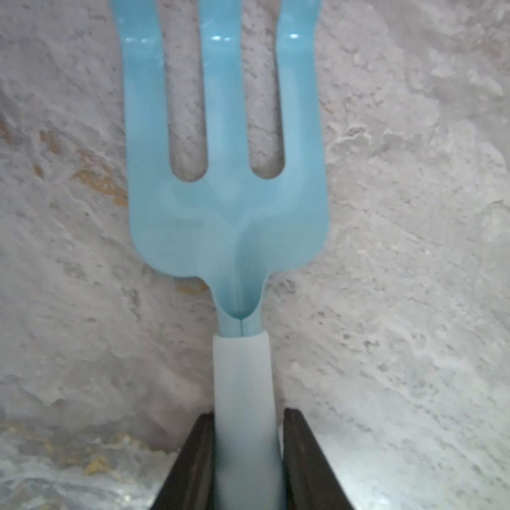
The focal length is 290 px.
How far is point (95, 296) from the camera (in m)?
0.094
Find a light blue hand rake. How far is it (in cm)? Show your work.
Position in the image: (232, 227)
Edges: (141, 256), (321, 248)
Size in the image = √((321 - 141)² + (256 - 248)²) = 180 px
True size ≈ 6.0 cm
Distance = focal length · true size / size in the image = 290 · 6.0 / 180 = 9.7 cm
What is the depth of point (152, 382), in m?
0.096
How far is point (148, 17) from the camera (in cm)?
9.3
